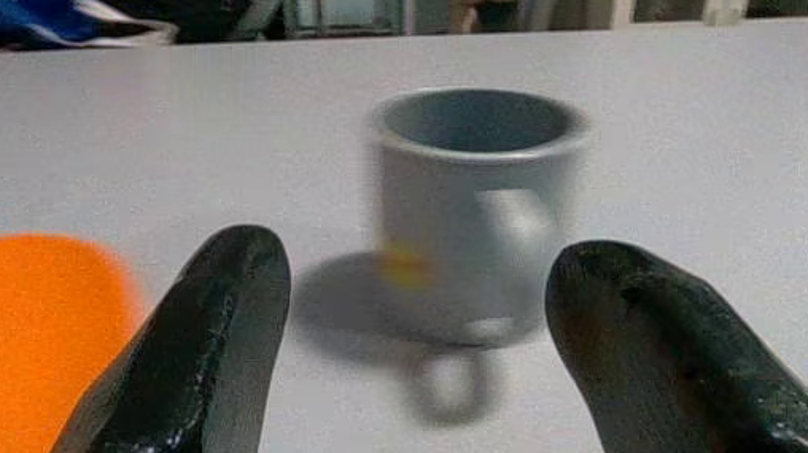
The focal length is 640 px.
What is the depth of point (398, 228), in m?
0.239
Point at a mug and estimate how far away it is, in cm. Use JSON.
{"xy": [476, 162], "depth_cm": 21.1}
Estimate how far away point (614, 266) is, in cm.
8.6
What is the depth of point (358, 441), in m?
0.214
